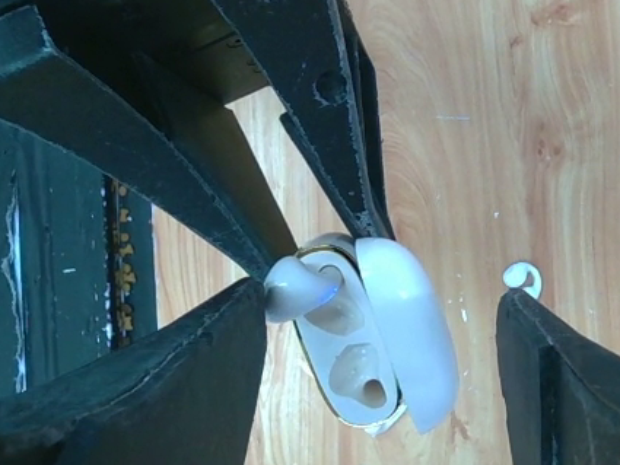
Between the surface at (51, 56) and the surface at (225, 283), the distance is 338mm.
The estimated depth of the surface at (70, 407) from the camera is 83mm.
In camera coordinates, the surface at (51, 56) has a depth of 114mm.
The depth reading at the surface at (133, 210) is 480mm.
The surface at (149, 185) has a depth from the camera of 153mm.
